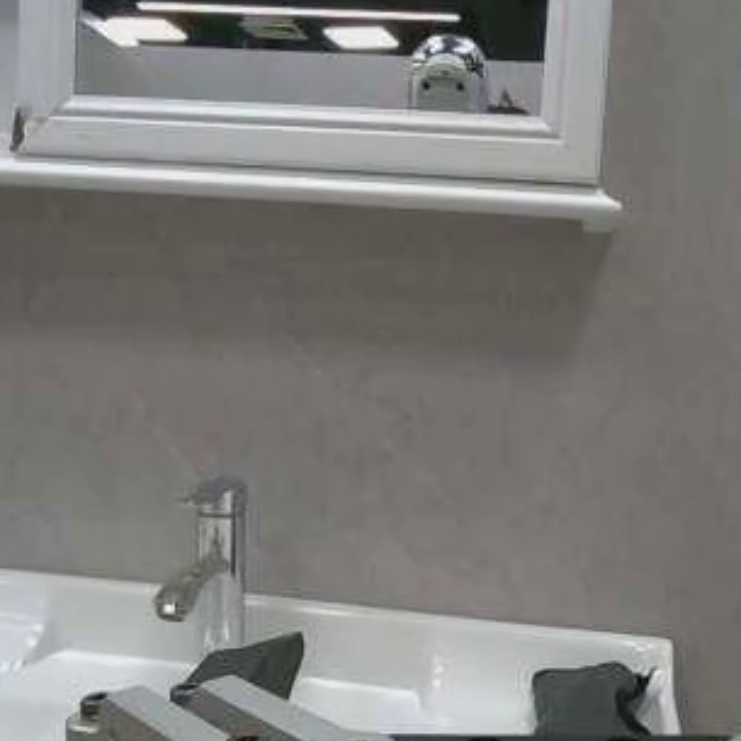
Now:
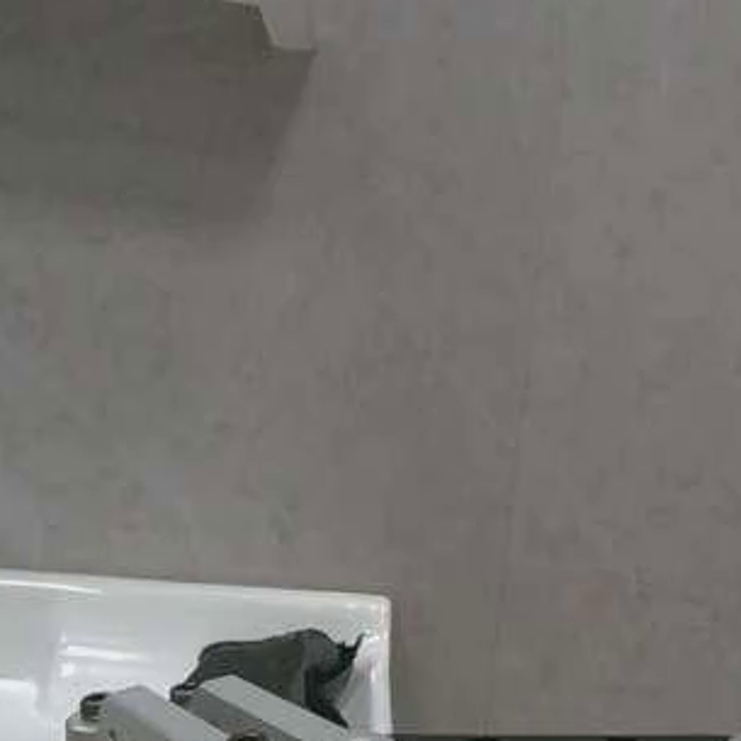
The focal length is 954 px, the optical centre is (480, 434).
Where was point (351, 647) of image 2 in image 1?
[645, 677]
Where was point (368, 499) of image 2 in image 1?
[654, 563]
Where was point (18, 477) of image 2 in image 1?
[402, 544]
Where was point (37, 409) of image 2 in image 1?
[416, 495]
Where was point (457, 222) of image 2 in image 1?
[723, 351]
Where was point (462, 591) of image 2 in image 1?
[728, 636]
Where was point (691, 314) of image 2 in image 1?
out of view
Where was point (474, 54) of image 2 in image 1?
[735, 225]
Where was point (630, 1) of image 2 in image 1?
out of view
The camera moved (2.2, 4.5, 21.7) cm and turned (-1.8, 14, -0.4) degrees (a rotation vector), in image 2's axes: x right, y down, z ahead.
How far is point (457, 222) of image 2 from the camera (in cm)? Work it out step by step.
Same point in image 1: (723, 351)
Lens distortion: small
With the camera's turn undone = (723, 351) rotated by (1.8, -14, 0.4) degrees = (486, 324)
Parallax in y = 324 - 222 = 102 px
Pixels from centre = 324 - 434 = -110 px
Depth = (focal length * move down - pixels from centre * move ahead) / parallax = (954 * 4.5 - (-110) * 21.7) / 102 = (4293 - (-2387)) / 102 = 6680 / 102 = 65.5 cm
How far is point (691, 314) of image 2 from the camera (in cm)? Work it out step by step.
Same point in image 1: out of view, so can't triangulate
Estimated depth ~ 67.3 cm
